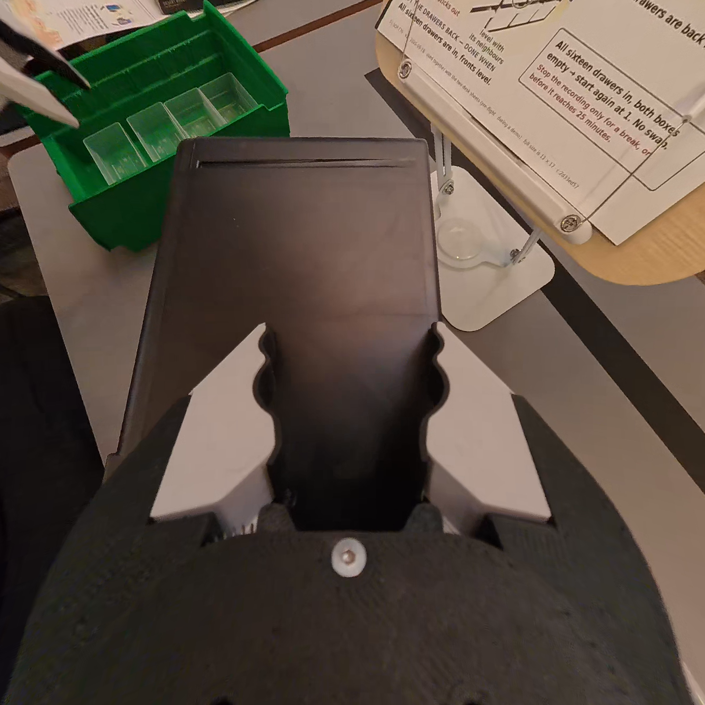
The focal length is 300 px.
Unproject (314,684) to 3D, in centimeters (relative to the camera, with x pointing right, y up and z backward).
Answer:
(-0.5, -4.2, -3.7)

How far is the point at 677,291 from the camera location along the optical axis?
38.2 cm

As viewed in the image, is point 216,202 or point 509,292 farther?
point 509,292

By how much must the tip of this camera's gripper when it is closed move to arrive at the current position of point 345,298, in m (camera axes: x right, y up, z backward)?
(-0.004, 0.014, -0.004)

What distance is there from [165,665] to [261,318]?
0.132 m

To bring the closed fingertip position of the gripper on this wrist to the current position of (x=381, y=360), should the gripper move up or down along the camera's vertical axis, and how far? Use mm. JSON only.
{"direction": "down", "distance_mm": 19}

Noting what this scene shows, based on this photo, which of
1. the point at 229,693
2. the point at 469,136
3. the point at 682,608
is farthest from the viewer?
the point at 682,608

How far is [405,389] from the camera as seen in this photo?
142mm

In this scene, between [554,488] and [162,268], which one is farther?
[162,268]

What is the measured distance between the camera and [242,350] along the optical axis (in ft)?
0.354

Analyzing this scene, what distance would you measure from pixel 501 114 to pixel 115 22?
67.0cm

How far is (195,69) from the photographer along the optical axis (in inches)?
17.32

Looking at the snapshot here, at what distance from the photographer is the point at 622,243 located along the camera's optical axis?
211 millimetres

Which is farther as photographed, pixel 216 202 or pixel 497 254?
pixel 497 254

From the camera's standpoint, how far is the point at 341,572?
0.048 meters

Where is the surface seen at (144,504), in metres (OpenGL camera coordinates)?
(-0.043, -0.031, -0.060)

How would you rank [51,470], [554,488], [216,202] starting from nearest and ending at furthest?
[554,488], [216,202], [51,470]

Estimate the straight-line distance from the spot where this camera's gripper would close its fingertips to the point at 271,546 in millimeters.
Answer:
114

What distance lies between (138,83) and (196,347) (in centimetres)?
51.4

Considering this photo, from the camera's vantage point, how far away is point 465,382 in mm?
95

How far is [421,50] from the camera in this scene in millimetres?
254

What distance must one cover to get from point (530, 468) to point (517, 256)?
0.359 meters

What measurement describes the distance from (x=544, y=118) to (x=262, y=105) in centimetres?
30.3

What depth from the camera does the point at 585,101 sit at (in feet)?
0.670

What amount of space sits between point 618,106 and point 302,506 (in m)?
0.311

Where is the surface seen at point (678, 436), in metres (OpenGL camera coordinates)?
(0.371, -0.096, -0.336)

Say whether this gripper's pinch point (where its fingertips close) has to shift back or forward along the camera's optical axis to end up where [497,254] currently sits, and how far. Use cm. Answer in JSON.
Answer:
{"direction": "forward", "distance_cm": 24.3}
